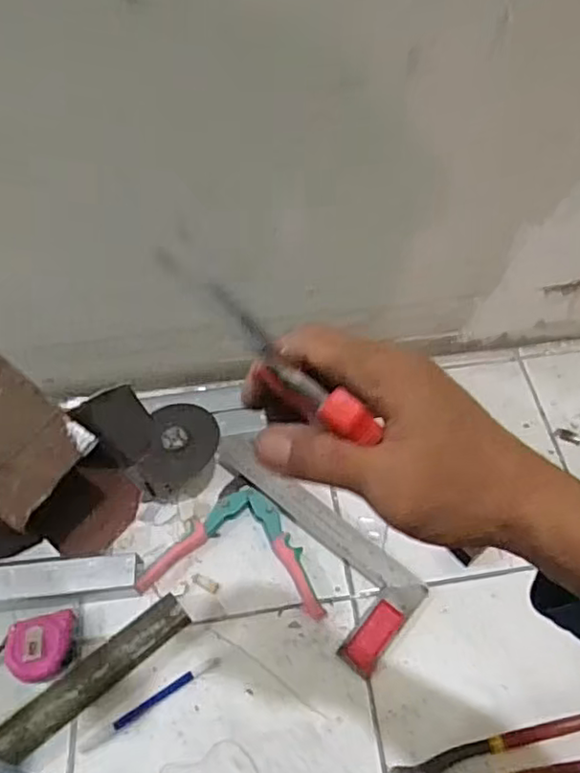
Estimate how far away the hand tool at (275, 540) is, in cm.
73.6
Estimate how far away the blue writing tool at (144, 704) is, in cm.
64.7
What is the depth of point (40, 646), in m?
0.640
